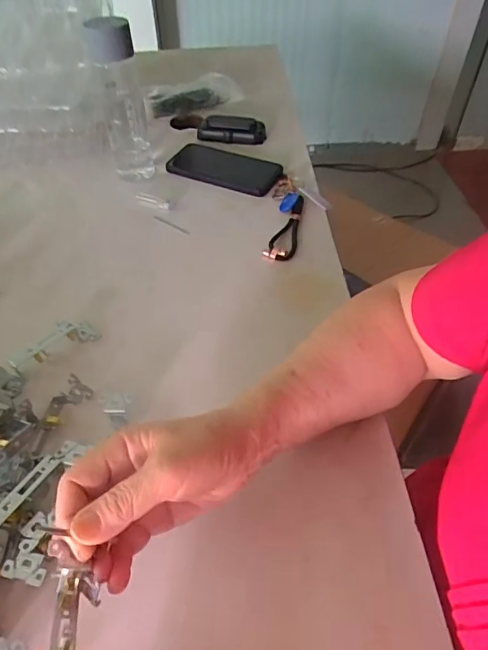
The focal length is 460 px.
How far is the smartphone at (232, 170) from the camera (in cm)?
69.5
